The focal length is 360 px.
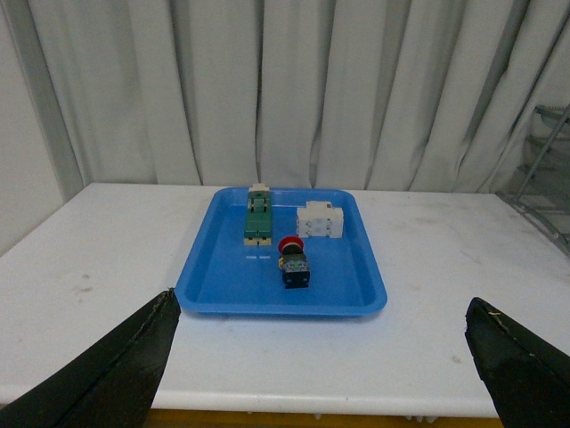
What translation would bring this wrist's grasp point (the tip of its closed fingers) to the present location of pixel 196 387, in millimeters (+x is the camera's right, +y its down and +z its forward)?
(-98, 148, 256)

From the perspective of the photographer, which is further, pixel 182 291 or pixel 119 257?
pixel 119 257

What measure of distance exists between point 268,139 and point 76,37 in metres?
0.360

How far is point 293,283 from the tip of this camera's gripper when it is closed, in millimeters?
381

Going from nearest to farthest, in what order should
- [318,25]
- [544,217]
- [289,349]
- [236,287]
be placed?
1. [289,349]
2. [236,287]
3. [318,25]
4. [544,217]

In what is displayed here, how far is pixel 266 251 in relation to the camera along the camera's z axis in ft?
1.826

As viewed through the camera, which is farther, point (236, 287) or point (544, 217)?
point (544, 217)

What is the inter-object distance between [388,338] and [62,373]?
1.319ft

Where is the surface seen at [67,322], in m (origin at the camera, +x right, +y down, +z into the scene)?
(-0.265, 0.126, 0.430)

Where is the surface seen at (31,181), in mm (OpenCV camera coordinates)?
(-434, -65, 605)

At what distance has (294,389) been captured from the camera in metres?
0.358

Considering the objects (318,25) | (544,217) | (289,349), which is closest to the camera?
(289,349)

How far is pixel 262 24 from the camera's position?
1.879ft

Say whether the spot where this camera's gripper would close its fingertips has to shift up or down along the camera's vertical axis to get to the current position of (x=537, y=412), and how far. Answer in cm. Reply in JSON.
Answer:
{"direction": "down", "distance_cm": 2.0}

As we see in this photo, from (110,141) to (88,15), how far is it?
0.714 feet

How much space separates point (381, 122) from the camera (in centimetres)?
66.6

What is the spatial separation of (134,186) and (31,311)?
0.360 meters

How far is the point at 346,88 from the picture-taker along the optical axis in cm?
61.5

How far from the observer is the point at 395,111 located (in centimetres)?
64.2

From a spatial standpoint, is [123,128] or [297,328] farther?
[123,128]

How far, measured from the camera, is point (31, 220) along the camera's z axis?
611 millimetres

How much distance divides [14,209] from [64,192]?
0.123 m

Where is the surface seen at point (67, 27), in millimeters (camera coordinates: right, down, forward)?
(-355, -314, 576)

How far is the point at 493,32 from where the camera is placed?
55.4cm

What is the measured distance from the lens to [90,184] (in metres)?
0.763

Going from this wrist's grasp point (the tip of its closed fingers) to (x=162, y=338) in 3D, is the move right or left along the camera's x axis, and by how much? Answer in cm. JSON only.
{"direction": "left", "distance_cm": 4.0}

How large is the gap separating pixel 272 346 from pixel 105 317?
21.1 centimetres
